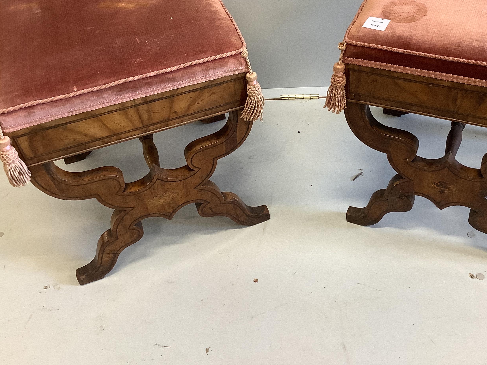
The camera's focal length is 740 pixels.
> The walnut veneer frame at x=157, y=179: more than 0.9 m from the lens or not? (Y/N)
Y
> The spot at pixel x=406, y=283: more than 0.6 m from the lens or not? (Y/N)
Y
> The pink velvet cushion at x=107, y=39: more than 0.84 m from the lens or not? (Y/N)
Y
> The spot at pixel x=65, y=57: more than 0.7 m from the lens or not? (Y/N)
Y
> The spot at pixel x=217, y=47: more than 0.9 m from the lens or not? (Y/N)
Y
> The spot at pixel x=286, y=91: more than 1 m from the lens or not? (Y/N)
Y
